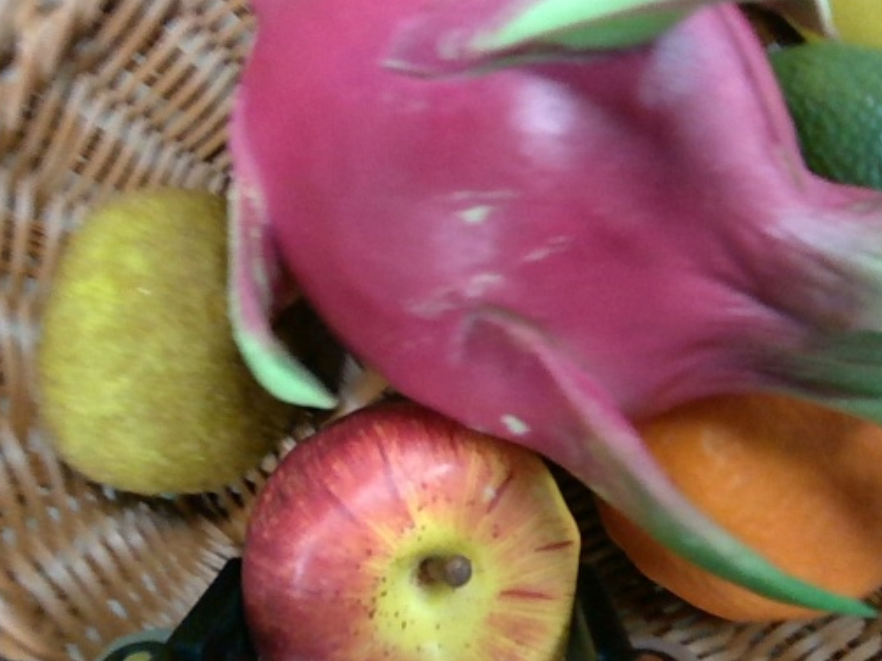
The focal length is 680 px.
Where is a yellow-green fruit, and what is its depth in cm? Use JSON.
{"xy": [146, 346], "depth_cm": 13.3}
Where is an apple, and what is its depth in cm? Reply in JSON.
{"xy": [411, 577], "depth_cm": 12.7}
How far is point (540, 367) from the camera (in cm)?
10.9
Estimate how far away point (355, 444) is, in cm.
13.2
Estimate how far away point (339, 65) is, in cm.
10.6
